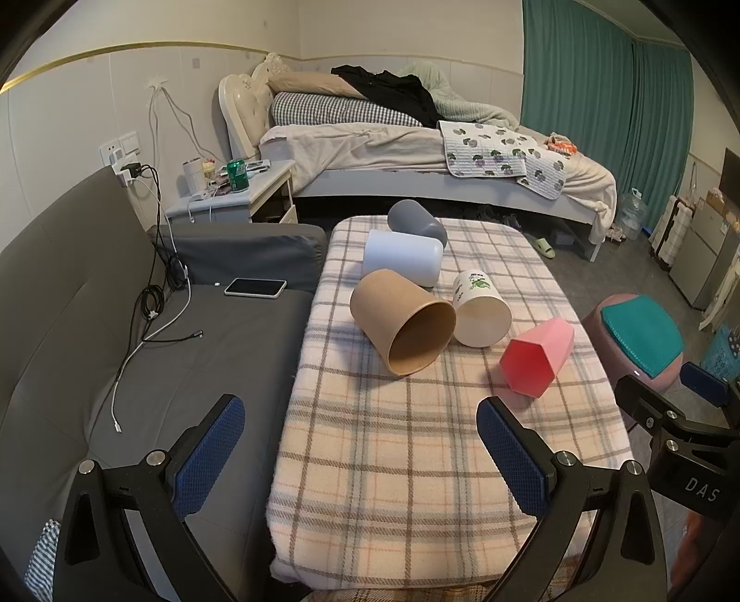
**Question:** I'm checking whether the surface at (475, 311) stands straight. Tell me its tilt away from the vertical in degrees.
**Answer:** 10

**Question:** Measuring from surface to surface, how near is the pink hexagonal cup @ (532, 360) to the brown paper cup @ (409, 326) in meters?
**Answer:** 0.060

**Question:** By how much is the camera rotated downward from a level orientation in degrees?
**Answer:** 41

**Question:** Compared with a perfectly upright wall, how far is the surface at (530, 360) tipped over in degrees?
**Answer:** 8

